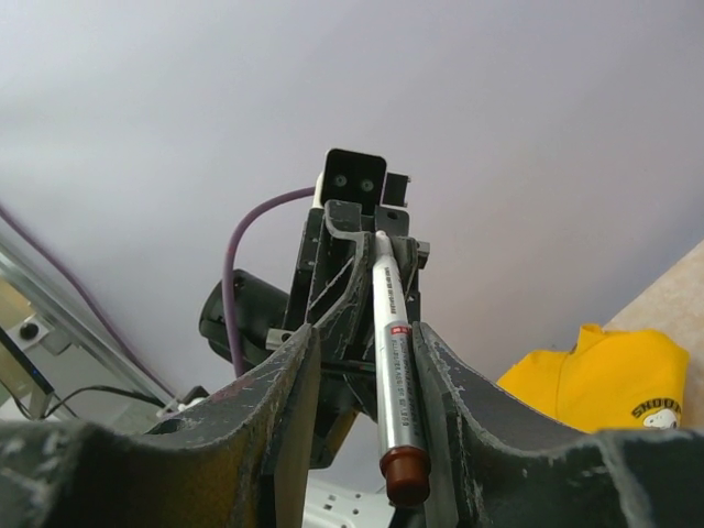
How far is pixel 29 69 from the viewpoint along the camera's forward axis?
67.4cm

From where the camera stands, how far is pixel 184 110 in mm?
683

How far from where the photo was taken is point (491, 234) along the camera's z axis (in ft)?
2.354

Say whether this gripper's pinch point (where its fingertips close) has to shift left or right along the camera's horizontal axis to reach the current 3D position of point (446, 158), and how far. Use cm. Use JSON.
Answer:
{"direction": "right", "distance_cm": 13.4}

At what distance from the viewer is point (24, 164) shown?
2.297 ft

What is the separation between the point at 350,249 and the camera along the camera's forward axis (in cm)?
24.8

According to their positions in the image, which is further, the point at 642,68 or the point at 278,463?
the point at 642,68

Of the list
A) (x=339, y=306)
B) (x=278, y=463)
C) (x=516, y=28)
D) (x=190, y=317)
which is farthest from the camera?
(x=190, y=317)

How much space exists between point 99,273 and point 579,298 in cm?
74.3

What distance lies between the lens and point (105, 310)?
29.36 inches

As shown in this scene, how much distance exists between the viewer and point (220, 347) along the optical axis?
34.6cm

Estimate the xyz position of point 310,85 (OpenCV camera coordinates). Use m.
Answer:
(-0.057, -0.252, 0.675)

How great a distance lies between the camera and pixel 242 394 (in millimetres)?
90

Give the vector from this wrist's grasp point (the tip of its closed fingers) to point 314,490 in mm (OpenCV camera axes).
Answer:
(-44, 219, 356)

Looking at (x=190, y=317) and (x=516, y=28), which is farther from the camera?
(x=190, y=317)

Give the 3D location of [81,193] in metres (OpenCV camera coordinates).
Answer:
(-0.391, -0.103, 0.708)

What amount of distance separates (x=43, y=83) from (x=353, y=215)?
626 millimetres

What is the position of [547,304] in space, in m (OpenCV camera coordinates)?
(0.311, 0.064, 0.740)

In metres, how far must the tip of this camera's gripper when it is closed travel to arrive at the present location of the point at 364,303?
0.052

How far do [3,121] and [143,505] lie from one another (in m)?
0.827

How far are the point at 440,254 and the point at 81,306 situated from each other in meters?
0.550

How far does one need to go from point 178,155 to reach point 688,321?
28.39 inches

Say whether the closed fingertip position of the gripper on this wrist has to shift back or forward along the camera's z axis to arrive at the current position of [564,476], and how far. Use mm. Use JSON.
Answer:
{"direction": "back", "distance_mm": 111}

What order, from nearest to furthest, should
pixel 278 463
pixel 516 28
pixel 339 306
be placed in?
1. pixel 278 463
2. pixel 339 306
3. pixel 516 28

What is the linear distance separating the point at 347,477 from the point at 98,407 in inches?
16.23

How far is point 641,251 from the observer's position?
72.2 cm

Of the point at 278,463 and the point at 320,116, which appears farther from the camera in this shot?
the point at 320,116
